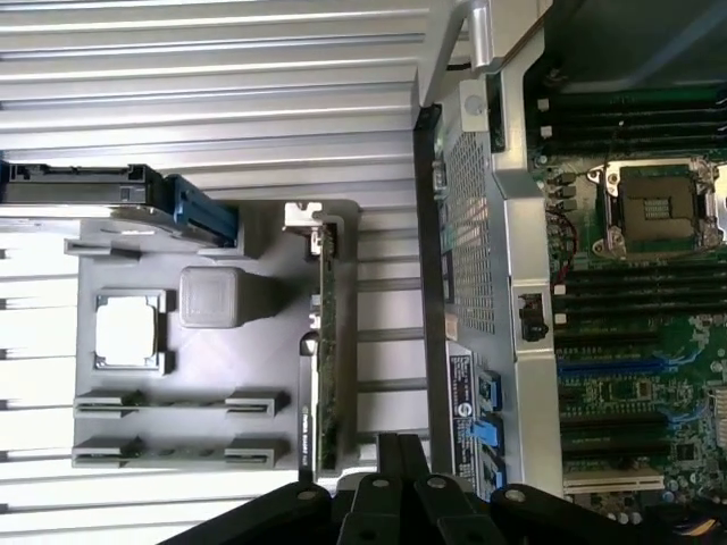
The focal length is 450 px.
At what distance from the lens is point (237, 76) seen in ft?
1.20

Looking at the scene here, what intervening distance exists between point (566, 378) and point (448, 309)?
0.342 ft

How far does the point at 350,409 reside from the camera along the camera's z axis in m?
0.35

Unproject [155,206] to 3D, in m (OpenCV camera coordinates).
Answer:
(-0.097, -0.033, 0.207)

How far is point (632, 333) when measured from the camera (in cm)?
33.3

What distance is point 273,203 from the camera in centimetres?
35.3

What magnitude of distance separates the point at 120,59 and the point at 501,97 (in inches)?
12.82

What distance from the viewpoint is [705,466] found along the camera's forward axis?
32.9 cm

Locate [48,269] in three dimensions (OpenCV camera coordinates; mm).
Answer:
(-253, -7, 356)

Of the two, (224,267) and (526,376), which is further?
(224,267)

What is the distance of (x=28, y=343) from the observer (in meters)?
0.35

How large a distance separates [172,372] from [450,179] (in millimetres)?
253

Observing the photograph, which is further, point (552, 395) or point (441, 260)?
point (441, 260)

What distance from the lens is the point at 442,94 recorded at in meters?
0.29

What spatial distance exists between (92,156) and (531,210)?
34.8 centimetres

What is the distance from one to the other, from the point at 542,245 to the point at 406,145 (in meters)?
0.20

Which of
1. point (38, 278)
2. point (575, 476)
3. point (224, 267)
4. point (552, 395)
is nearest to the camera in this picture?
point (552, 395)

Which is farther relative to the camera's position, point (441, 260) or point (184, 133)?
point (184, 133)

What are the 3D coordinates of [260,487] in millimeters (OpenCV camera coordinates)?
(-79, 164, 346)

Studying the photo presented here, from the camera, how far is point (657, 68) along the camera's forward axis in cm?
31.2

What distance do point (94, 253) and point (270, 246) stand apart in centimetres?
12.3

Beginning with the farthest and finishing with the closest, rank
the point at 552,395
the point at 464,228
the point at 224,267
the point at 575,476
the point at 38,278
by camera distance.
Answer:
the point at 38,278 > the point at 575,476 > the point at 464,228 > the point at 224,267 > the point at 552,395

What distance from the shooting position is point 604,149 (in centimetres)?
33.8
